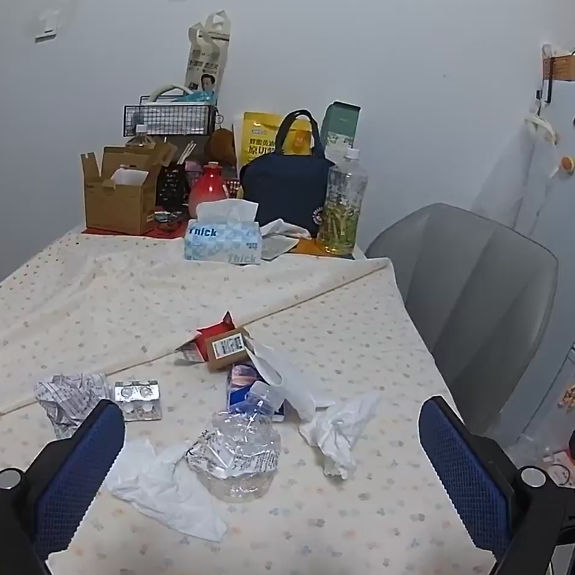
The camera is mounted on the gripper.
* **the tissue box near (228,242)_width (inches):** 2.8
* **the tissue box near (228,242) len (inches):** 5.3
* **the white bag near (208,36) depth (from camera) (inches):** 33.1
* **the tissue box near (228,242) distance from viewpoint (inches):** 25.2
